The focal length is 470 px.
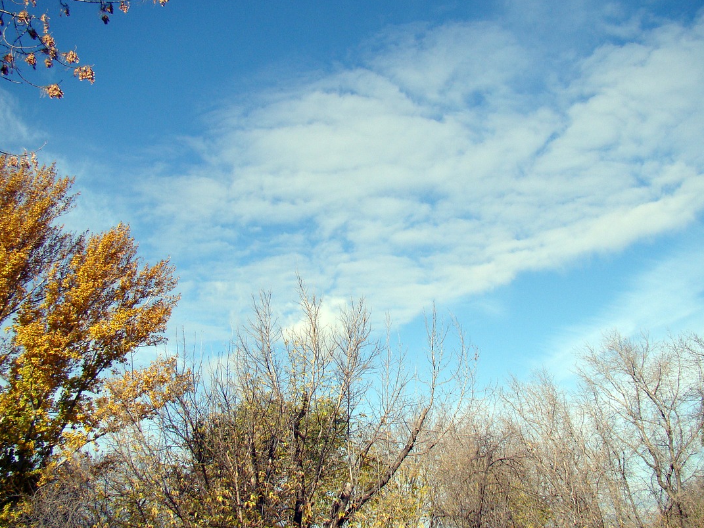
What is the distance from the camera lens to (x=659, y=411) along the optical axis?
20.6 m

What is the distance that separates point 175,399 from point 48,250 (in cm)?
1432

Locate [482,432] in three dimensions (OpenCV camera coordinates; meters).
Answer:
(5.15, 6.62, 18.34)

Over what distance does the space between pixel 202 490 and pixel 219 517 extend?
67 cm

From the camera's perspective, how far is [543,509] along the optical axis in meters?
16.5

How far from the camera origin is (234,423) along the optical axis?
408 inches

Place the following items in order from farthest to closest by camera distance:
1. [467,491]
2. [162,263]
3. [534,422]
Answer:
[162,263] → [534,422] → [467,491]

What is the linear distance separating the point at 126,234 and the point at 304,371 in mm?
14920

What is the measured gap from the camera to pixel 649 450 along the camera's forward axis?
19.6 metres

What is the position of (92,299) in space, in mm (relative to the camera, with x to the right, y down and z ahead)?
(-10734, 1468, 20062)

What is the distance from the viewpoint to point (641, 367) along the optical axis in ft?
71.7

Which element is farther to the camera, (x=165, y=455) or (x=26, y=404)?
(x=26, y=404)

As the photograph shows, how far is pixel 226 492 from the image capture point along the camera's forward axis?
9470 mm

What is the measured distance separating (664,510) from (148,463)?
18.5 meters

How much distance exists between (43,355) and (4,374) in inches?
56.5

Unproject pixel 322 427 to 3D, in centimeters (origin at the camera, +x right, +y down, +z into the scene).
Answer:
(-70, 397, 1155)

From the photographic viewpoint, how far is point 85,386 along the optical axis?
1852 cm

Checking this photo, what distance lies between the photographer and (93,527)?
982cm

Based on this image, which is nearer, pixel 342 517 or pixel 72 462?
pixel 342 517

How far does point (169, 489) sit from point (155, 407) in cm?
169

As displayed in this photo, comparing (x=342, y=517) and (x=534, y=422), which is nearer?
(x=342, y=517)

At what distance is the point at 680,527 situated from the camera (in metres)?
16.0

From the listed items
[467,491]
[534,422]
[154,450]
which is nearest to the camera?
[154,450]
